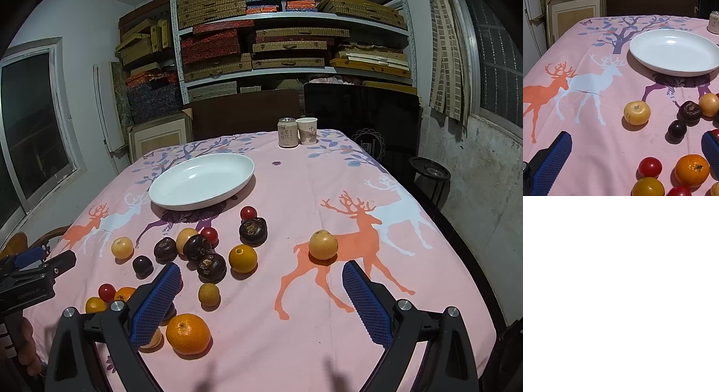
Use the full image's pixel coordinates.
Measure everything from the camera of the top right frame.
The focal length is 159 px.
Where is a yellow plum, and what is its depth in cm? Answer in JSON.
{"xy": [648, 191], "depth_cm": 14.9}
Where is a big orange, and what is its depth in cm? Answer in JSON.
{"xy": [692, 170], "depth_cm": 16.4}
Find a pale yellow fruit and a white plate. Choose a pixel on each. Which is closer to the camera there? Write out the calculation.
Pale yellow fruit: pixel (637, 113), depth ≈ 24.6 cm
White plate: pixel (676, 52), depth ≈ 44.3 cm
Depths: 24.6 < 44.3
Answer: pale yellow fruit
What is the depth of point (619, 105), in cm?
29.9
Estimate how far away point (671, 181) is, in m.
0.19
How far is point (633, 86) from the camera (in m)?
0.34
